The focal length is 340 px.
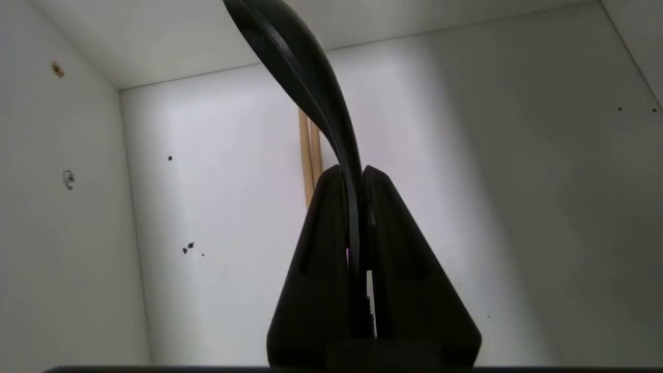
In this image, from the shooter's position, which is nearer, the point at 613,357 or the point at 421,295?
the point at 421,295

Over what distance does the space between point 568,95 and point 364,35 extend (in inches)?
6.63

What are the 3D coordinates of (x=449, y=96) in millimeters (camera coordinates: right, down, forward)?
(95, -71, 260)

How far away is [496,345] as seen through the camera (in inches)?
8.43

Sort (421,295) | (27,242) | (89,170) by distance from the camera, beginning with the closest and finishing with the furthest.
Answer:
(421,295) < (27,242) < (89,170)

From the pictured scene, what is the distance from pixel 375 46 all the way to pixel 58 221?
9.34 inches

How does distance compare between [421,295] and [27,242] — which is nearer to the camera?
[421,295]

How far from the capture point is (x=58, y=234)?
15.0 cm

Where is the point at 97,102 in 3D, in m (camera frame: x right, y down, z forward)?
(-0.147, -0.055, 0.213)

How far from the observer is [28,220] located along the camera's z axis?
0.135 metres

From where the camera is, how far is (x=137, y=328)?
0.196 meters

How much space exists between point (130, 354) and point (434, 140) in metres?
0.237

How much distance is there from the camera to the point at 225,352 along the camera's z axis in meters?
0.207

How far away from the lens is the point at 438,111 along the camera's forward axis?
10.10 inches

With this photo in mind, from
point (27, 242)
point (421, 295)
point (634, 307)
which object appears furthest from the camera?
point (634, 307)

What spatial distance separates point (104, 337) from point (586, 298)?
0.957ft

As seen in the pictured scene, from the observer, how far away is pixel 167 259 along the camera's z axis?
22.0 cm

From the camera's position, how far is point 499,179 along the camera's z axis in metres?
0.244

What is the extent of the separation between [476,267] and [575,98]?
160 millimetres

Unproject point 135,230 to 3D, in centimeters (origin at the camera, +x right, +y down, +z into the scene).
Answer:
(-12.8, 2.9, 22.2)

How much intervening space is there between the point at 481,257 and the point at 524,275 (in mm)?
31

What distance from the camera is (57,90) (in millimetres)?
175

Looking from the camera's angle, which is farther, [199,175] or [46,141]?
[199,175]
